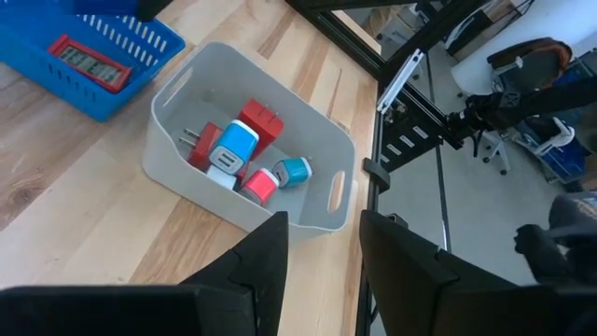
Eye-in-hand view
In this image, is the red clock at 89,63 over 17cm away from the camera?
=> yes
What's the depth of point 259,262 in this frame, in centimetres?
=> 6.7cm
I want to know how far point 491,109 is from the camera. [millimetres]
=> 681mm
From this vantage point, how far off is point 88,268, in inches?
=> 8.7in
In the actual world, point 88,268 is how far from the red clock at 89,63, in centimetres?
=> 18.9cm
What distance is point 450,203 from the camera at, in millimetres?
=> 2552mm
